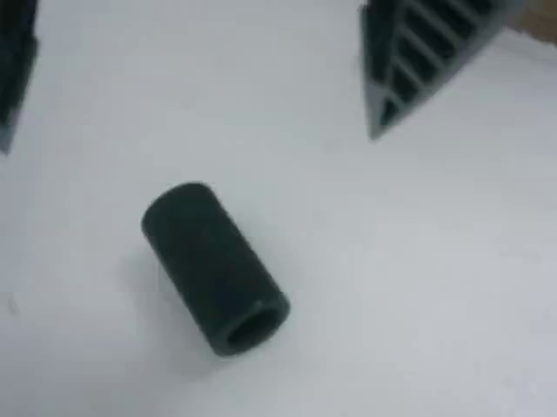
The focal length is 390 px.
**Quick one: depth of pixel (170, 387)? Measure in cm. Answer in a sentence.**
From the lens, pixel (170, 387) is about 22.6 cm away.

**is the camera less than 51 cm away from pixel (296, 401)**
yes

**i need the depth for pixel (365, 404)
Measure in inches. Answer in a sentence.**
The camera is separated from pixel (365, 404) by 9.6 in.

